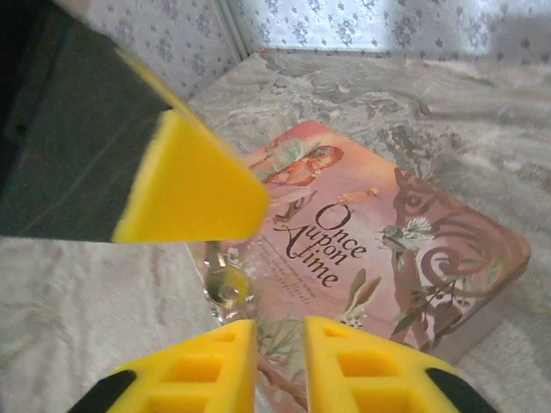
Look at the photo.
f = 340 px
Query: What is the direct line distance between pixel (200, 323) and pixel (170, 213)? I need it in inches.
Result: approximately 11in
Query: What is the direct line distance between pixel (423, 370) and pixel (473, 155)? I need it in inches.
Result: approximately 14in
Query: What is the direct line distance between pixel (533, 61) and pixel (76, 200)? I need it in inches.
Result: approximately 22in
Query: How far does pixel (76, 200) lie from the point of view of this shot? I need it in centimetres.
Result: approximately 8cm
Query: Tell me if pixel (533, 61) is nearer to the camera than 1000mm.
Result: yes
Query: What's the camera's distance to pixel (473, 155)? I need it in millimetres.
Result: approximately 366mm
